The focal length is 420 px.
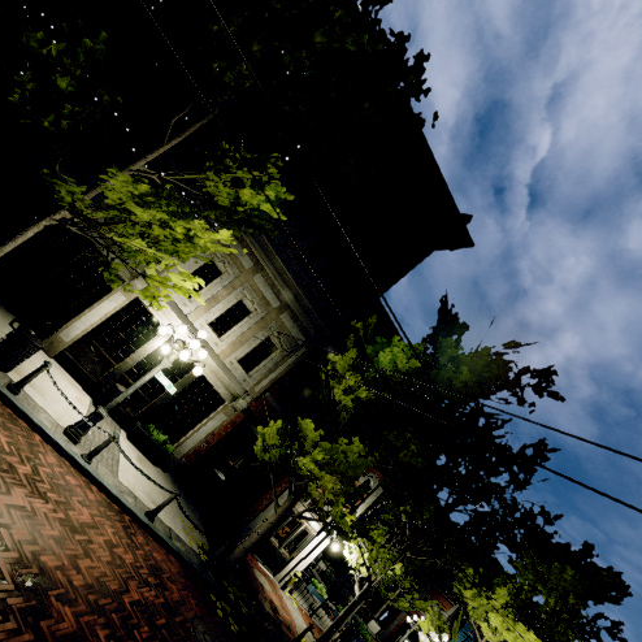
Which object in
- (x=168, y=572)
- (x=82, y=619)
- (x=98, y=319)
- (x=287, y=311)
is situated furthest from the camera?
(x=287, y=311)

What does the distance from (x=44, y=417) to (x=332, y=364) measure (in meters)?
7.03

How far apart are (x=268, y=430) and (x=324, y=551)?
11.6m

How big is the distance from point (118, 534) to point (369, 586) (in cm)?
974

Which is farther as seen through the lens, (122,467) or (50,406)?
(122,467)

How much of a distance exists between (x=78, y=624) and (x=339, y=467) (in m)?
6.99

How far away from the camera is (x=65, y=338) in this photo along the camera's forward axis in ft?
38.1

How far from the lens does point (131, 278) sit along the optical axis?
12.4 m

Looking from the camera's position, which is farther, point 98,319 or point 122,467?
point 98,319

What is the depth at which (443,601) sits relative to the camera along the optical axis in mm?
35140

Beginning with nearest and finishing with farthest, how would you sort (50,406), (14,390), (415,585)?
(14,390)
(50,406)
(415,585)

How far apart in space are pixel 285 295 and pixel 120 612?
1014 centimetres

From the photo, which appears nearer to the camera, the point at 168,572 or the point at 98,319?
the point at 168,572

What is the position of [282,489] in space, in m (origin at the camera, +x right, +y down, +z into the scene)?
(-1.51, 6.48, 15.43)

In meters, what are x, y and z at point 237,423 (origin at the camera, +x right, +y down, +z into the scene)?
(-3.03, 3.67, 14.43)

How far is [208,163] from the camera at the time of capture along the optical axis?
823 cm

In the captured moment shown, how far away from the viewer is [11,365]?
7.99 metres

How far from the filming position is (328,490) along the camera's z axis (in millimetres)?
9957

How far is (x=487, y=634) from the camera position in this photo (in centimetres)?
1497

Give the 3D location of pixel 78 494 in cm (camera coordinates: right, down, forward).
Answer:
(-456, 326, 732)

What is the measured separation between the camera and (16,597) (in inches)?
170

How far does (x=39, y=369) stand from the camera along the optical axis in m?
7.85

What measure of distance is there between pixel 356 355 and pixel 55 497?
8223 millimetres
